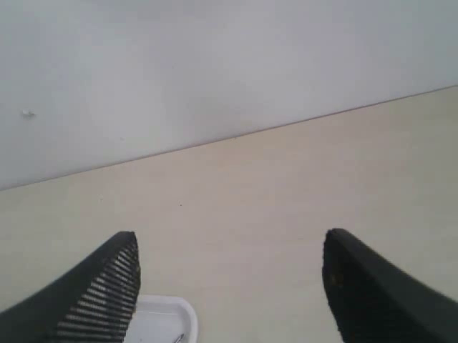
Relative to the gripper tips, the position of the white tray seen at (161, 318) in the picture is lower.
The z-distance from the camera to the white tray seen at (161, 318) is 36 cm.
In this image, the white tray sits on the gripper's left.
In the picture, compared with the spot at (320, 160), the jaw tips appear lower.
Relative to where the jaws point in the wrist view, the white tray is 20 cm down.
